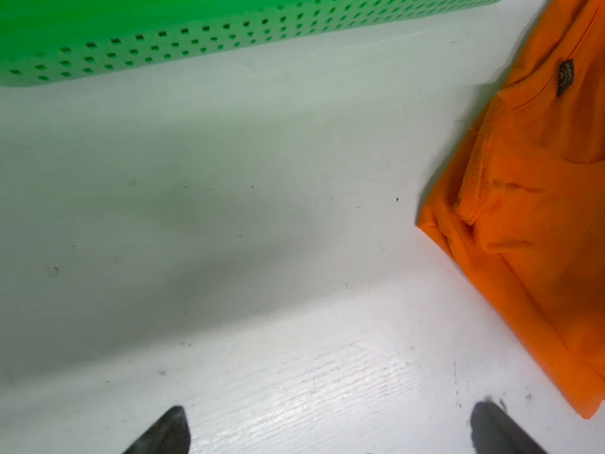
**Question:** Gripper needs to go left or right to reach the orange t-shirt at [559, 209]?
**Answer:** right

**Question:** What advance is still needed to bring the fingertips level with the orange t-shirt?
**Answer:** 15 cm

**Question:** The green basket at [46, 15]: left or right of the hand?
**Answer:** left

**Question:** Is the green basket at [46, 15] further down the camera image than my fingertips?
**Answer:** no

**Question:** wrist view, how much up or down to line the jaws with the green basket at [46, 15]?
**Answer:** up: 9 cm

